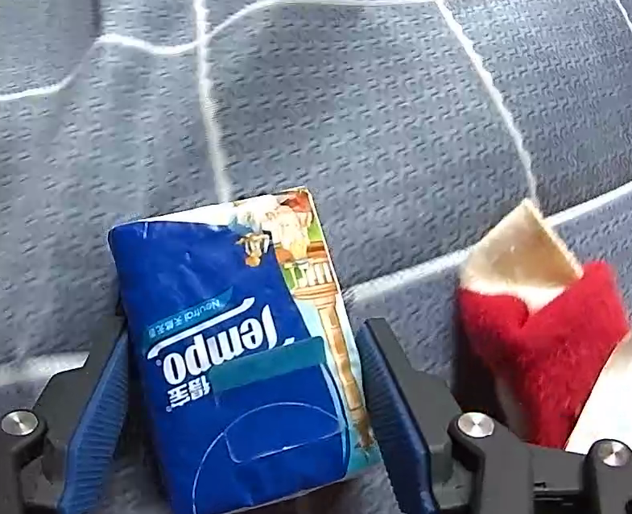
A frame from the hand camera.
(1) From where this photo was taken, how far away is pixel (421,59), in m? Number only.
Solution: 0.172
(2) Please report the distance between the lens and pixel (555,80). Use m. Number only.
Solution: 0.180
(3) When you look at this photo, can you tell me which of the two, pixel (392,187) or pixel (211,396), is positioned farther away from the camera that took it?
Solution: pixel (392,187)
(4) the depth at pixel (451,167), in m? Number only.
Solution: 0.163
